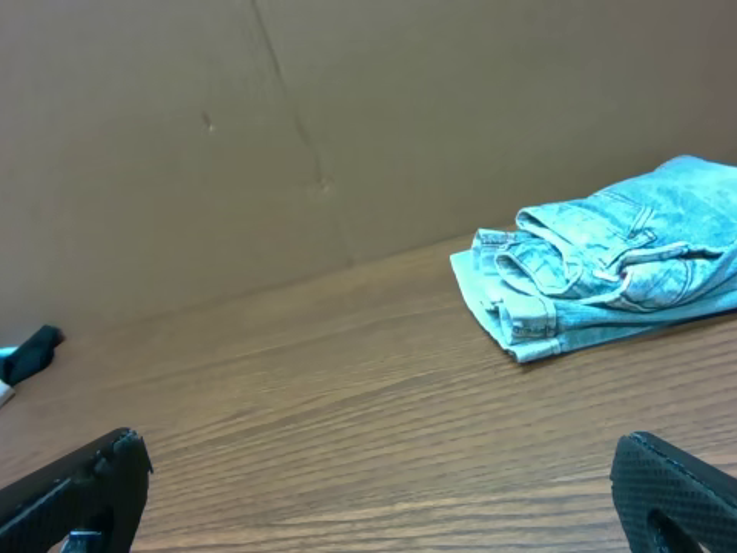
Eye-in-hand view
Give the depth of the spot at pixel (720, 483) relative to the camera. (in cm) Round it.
Depth: 7 centimeters.

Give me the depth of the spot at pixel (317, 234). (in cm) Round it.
Roughly 63 centimeters.

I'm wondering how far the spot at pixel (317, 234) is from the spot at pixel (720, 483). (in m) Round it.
Estimated: 0.58 meters.

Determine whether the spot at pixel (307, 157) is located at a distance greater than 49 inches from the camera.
No.

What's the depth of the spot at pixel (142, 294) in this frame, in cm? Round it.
That's 70 centimeters.

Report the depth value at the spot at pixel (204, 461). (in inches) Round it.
Estimated at 16 inches.

